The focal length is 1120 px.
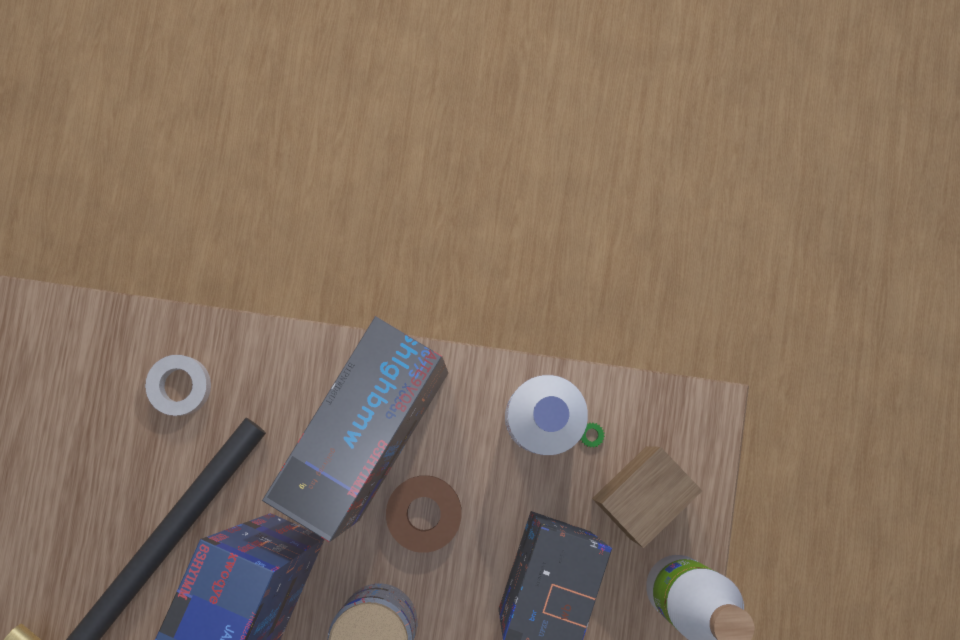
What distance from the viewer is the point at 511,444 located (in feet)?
3.52

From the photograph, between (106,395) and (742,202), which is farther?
(742,202)

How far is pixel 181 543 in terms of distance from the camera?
3.484 ft

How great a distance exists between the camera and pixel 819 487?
177.7cm

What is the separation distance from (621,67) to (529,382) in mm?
1011

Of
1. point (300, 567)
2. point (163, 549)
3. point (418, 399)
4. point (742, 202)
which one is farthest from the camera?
point (742, 202)

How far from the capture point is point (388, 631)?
36.92 inches

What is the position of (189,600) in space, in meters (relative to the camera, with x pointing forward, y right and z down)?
(0.785, -0.204, 0.197)

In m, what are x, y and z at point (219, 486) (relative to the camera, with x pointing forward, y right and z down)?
(1.048, -0.245, 0.157)

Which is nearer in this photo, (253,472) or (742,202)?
(253,472)

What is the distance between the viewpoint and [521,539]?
1059mm

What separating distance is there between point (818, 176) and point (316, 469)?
1.25 metres

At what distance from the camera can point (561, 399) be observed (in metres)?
0.93

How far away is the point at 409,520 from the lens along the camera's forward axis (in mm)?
1065

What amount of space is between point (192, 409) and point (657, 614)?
0.48 metres

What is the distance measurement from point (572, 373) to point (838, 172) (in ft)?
3.11

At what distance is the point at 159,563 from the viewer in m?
1.04

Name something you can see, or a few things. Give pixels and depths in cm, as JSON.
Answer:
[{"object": "bottle", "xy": [546, 415], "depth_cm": 93.0}]
